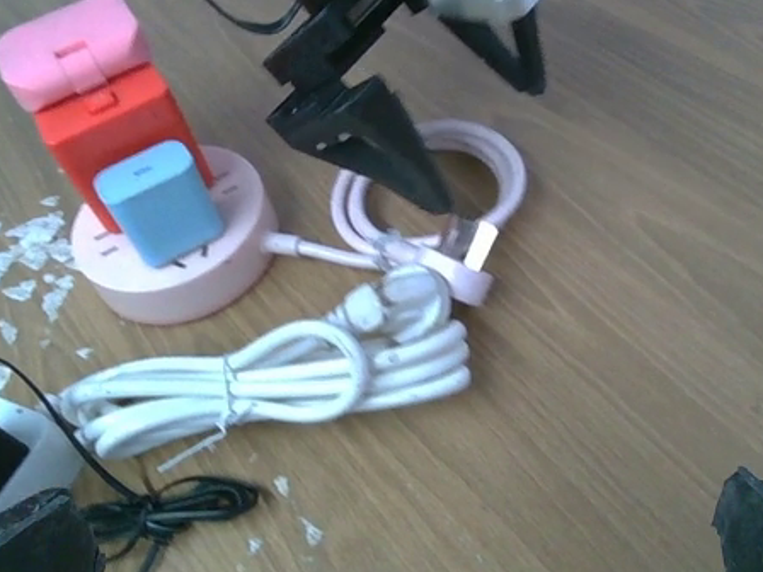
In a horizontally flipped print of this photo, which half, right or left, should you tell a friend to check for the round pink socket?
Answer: right
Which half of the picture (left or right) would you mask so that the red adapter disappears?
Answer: left
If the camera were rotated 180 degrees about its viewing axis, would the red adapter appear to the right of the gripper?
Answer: yes
